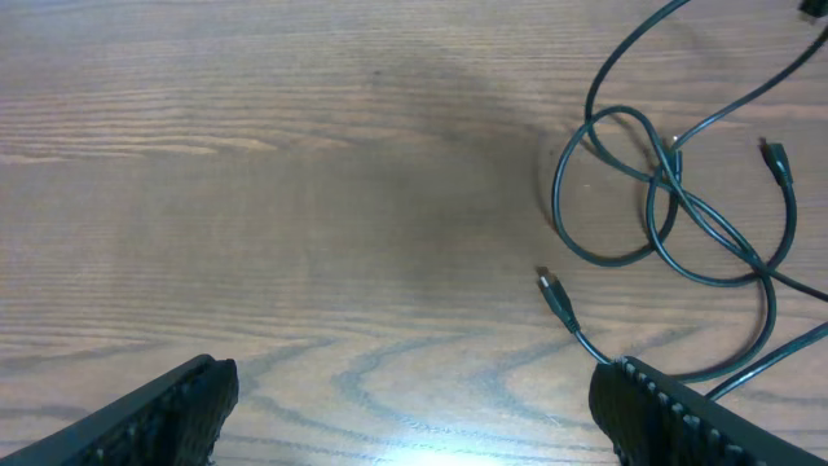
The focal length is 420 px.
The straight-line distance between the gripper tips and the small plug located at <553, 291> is 27.9 centimeters.
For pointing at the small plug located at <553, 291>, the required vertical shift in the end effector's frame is down.
